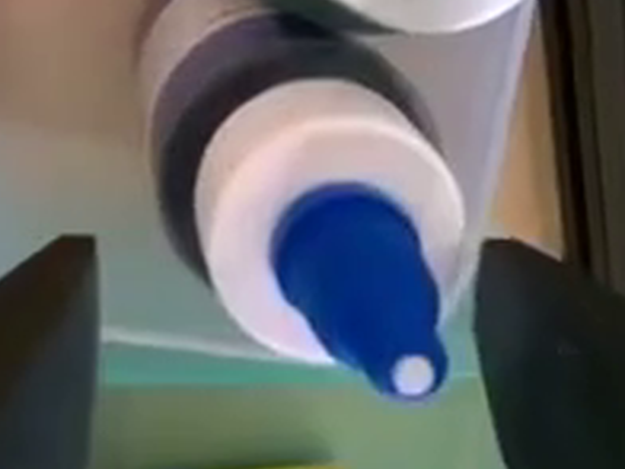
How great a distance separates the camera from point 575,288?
0.094 meters

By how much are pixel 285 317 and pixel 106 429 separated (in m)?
0.120

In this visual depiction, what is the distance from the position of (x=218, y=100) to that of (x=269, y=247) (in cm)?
2.1

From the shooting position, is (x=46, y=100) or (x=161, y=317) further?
(x=161, y=317)

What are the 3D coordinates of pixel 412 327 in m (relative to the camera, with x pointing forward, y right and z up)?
(0.088, 0.008, -0.007)

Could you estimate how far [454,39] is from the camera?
197 millimetres

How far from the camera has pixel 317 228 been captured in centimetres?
9.8

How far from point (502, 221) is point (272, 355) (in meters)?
0.054

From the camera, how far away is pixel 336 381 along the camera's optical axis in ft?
0.732

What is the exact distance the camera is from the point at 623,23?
19.0cm

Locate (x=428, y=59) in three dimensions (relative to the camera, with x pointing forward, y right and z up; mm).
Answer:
(198, 22, 34)

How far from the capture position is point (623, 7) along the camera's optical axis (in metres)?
0.188

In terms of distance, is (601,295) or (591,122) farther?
(591,122)

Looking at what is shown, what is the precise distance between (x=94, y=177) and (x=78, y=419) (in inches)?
4.23

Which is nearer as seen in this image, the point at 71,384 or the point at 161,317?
the point at 71,384

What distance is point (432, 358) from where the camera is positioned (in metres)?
0.087

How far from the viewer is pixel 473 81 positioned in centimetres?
20.1

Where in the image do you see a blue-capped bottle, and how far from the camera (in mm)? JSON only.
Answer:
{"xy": [298, 193], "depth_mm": 102}
